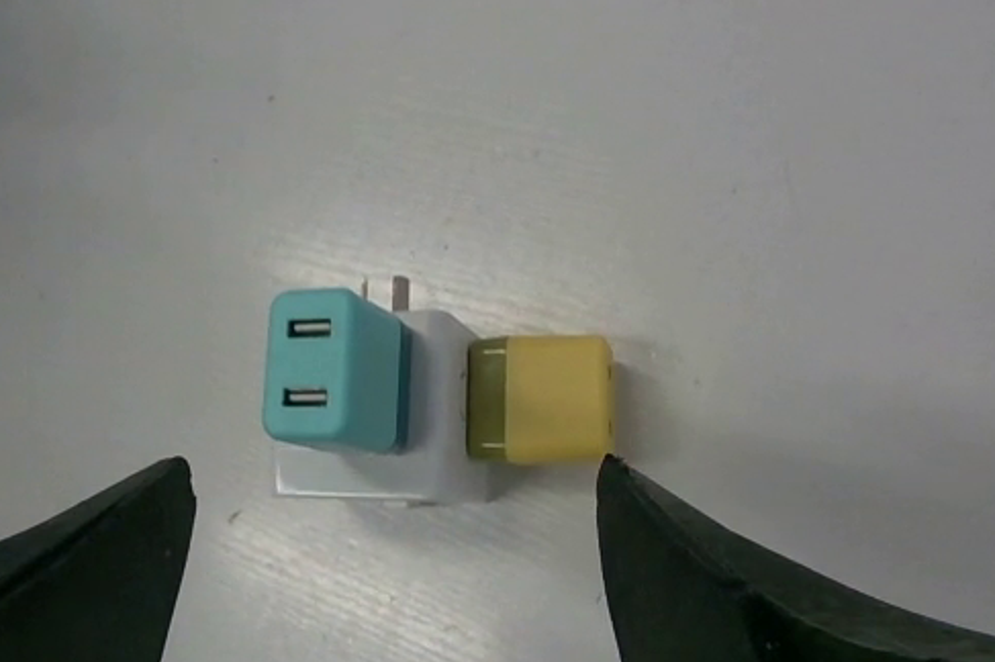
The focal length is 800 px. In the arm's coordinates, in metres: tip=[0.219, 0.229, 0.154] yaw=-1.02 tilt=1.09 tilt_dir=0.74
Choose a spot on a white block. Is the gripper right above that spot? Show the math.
White block: at (440, 477)
Going straight down, the gripper lands at: (553, 501)
Offset right in the image ~ -0.022 m
Offset up in the image ~ 0.006 m
Image right, in the arm's axes = (cos(yaw), sin(yaw)) = (cos(-1.02), sin(-1.02)) = (0.523, -0.852)
Image up, in the arm's axes = (-sin(yaw), cos(yaw)) = (0.852, 0.523)
Move = offset right * image right + offset up * image up = -0.022 * (0.523, -0.852) + 0.006 * (0.852, 0.523) = (-0.006, 0.022) m
Goal = tip + move = (0.219, 0.229) + (-0.006, 0.022) = (0.213, 0.251) m
Distance to move = sqrt((-0.006)**2 + 0.022**2) = 0.023 m
Lined up (within 0.02 m)? 0.023 >= 0.02, so no
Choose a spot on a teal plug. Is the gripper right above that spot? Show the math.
Teal plug: at (340, 372)
Going straight down, the gripper lands at: (553, 501)
Offset right in the image ~ -0.032 m
Offset up in the image ~ 0.030 m
Image right, in the arm's axes = (cos(yaw), sin(yaw)) = (cos(-1.02), sin(-1.02)) = (0.523, -0.852)
Image up, in the arm's axes = (-sin(yaw), cos(yaw)) = (0.852, 0.523)
Move = offset right * image right + offset up * image up = -0.032 * (0.523, -0.852) + 0.030 * (0.852, 0.523) = (0.009, 0.043) m
Goal = tip + move = (0.219, 0.229) + (0.009, 0.043) = (0.228, 0.272) m
Distance to move = sqrt(0.009**2 + 0.043**2) = 0.044 m
Lined up (within 0.02 m)? 0.044 >= 0.02, so no
